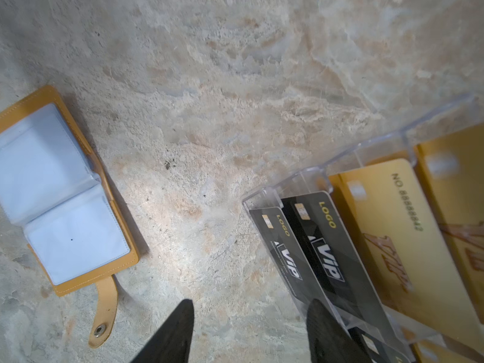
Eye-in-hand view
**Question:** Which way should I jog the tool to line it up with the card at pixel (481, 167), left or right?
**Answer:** right

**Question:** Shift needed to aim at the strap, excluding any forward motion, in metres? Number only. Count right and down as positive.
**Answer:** [-0.141, 0.105]

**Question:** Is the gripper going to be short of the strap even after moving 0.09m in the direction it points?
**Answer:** No

